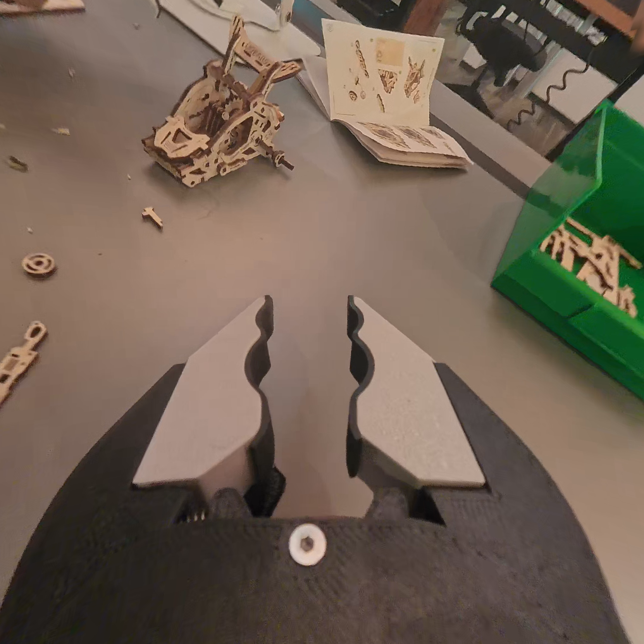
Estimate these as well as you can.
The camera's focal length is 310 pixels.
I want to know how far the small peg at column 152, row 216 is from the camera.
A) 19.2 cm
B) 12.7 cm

A) 19.2 cm

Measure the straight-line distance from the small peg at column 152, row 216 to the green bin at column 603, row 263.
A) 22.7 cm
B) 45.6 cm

B) 45.6 cm

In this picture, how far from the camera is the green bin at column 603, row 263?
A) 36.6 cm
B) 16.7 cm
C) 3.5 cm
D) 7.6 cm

A) 36.6 cm

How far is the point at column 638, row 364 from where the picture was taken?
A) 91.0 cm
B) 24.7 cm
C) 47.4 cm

B) 24.7 cm

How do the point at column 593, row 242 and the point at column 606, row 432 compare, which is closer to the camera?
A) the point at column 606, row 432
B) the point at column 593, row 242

A) the point at column 606, row 432

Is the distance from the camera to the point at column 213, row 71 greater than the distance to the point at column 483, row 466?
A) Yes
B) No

A) Yes

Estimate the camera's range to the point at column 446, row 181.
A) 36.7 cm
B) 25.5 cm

A) 36.7 cm

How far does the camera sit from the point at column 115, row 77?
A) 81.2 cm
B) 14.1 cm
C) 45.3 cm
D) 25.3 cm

D) 25.3 cm

